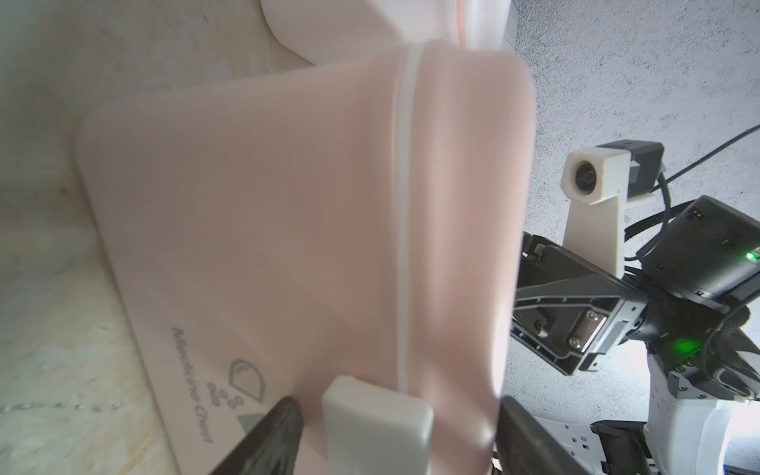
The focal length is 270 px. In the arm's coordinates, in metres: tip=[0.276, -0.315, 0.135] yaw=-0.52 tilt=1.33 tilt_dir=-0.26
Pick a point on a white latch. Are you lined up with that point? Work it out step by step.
White latch: pixel (379, 419)
Where the gripper would land, going straight down: (154, 353)
Error right in the picture ≈ -0.023 m (measured in the arm's xy plane; from this camera angle, the point appears right of the landing spot)
Error up in the picture ≈ 0.014 m (measured in the arm's xy plane; from this camera angle, the point appears below the landing spot)
Picture right, in the arm's axes = (cos(yaw), sin(yaw)) = (cos(-0.52), sin(-0.52)) = (0.868, -0.497)
Picture up, in the arm's axes = (-sin(yaw), cos(yaw)) = (0.497, 0.868)
Move = error right * picture right + error up * picture up = -0.023 * (0.868, -0.497) + 0.014 * (0.497, 0.868) = (-0.013, 0.024) m
New position = tip + move = (0.276, -0.315) + (-0.013, 0.024) = (0.263, -0.291) m
Distance to move = sqrt((-0.013)^2 + 0.024^2) = 0.027 m
Lined up (within 0.02 m)? 0.027 >= 0.02, so no
